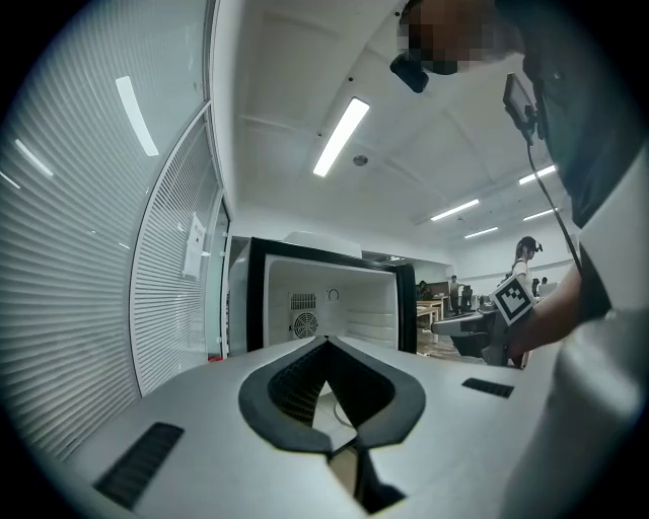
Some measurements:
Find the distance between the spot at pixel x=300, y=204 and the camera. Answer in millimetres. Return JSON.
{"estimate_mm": 3185}

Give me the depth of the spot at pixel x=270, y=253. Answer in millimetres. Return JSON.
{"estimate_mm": 215}

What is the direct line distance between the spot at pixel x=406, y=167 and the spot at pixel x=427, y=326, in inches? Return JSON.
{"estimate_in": 156.2}

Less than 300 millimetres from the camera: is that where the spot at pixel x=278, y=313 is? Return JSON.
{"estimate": false}

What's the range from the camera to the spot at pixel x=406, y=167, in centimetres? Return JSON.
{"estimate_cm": 265.2}

